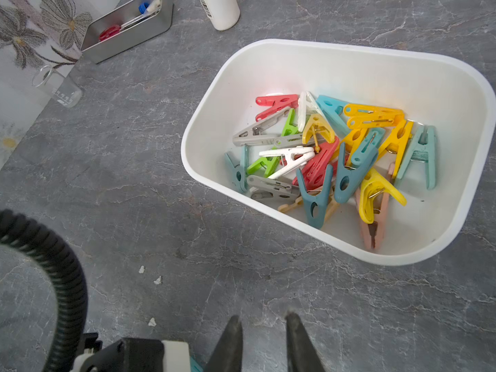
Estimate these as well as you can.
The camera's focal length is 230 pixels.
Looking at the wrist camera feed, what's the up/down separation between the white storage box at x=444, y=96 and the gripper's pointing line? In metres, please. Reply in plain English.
To line the gripper up with the white storage box in its own frame, it must move 0.073 m up.
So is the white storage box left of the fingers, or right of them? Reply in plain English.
The white storage box lies to the gripper's right.
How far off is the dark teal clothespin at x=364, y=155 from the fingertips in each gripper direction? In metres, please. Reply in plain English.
Seen from the gripper's frame, the fingertips reach the dark teal clothespin at x=364, y=155 by moving 0.095 m right, 0.026 m up and 0.144 m forward.
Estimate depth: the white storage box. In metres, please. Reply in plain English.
From where the picture was taken, the white storage box is about 0.194 m away.
